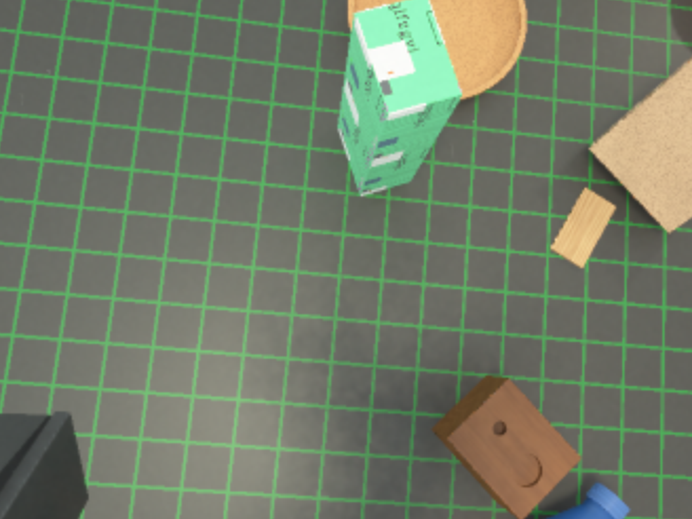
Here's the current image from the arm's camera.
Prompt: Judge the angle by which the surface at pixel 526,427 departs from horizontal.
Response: 0°

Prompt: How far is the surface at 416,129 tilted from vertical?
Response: 0°

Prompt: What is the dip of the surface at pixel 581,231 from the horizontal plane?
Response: 0°

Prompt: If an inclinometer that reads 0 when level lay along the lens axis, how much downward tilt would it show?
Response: 81°

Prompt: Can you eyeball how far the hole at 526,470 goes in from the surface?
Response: 0.6 cm

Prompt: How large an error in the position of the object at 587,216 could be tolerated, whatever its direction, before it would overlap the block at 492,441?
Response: 12.0 cm

